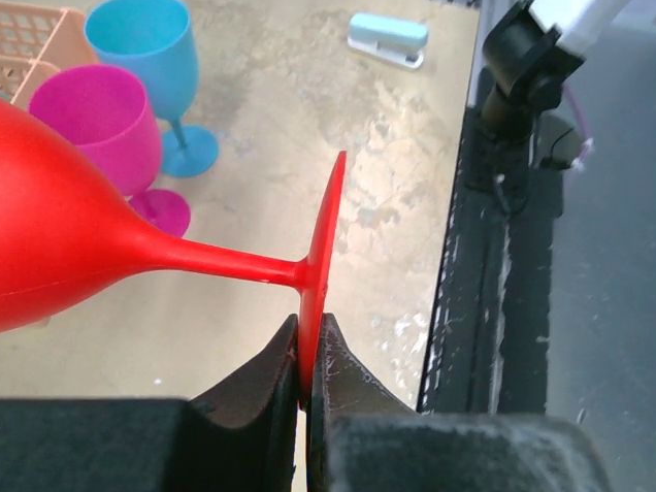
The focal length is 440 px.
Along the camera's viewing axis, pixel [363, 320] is 434 millimetres out.
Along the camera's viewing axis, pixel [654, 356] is 420 millimetres out.
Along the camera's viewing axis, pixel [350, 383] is 88 millimetres out.
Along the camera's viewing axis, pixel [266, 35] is 609 millimetres out.
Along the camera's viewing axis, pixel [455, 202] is 497 millimetres out.
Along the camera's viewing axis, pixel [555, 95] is 432 millimetres out.
